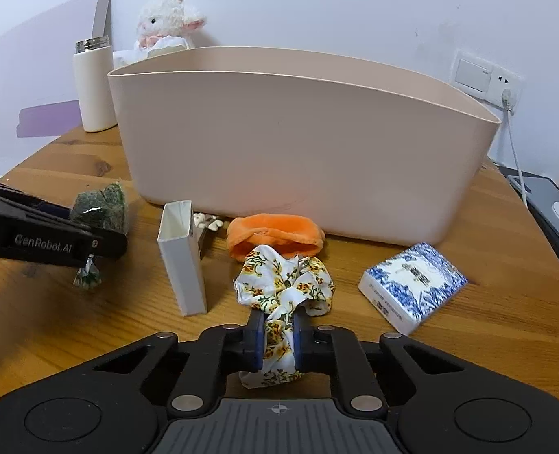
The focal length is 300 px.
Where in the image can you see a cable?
(505, 97)

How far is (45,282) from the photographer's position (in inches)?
6.77

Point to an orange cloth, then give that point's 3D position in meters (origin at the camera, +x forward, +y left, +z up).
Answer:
(277, 232), at (0.187, 0.001, -0.003)

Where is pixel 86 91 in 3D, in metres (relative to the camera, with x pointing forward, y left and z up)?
(0.359, 0.290, 0.210)

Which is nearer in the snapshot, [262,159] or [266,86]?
[266,86]

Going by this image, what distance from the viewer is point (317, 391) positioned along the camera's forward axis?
12.7cm

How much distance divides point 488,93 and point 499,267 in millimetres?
475

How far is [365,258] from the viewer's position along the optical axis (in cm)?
21.7

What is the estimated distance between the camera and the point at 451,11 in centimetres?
40.7

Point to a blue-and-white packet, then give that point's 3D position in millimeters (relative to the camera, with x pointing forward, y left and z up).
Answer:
(413,284), at (168, -81, -34)

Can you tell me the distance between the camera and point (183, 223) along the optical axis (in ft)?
0.468

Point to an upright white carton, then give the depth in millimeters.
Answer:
(183,260), 138 millimeters

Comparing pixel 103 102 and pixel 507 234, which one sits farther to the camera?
pixel 103 102

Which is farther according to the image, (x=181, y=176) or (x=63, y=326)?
(x=181, y=176)

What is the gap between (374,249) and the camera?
225 millimetres

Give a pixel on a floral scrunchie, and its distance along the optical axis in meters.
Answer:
(281, 280), 0.144 meters

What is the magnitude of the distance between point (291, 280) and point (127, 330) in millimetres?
101

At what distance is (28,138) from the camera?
0.659 m

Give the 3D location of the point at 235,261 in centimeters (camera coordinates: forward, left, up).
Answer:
(20.5, 3.0, -2.3)

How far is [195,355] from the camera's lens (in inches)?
2.98

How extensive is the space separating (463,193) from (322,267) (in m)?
0.117

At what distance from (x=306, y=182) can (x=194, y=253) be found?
88 millimetres
